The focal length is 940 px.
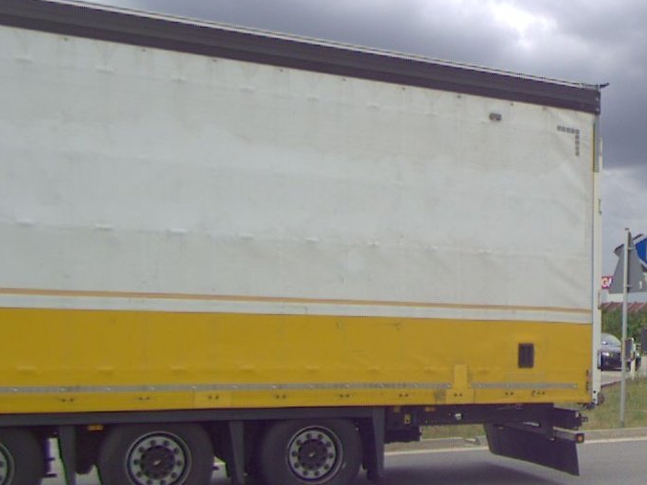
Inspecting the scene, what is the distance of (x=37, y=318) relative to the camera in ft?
26.6

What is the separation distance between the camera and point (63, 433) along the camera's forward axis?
9716mm

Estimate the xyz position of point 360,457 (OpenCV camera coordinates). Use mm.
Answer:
(334, 1917, 8801)

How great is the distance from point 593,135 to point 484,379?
2.71 metres

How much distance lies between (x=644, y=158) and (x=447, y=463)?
400 cm

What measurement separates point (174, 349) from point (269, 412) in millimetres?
952

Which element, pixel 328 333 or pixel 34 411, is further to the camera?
pixel 328 333

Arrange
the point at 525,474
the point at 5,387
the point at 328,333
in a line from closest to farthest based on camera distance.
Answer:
the point at 5,387 → the point at 328,333 → the point at 525,474

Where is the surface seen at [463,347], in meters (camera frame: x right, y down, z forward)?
(1.33, 0.96, 9.00)

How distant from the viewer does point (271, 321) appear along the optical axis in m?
8.56

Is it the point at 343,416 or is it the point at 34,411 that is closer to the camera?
the point at 34,411

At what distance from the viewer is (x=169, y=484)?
31.6ft

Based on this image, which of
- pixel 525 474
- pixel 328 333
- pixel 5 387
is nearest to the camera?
pixel 5 387

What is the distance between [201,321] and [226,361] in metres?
0.38

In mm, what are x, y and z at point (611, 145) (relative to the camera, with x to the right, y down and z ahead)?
(2954, -1008, 9549)

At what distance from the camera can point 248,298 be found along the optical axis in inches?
336

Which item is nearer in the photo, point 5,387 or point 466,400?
point 5,387

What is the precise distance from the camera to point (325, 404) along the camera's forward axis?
8.67m

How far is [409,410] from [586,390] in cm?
194

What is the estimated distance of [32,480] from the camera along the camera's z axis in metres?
7.95

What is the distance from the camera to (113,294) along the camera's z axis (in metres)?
8.28

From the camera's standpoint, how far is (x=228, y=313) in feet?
27.8

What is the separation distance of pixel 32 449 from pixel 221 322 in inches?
67.3
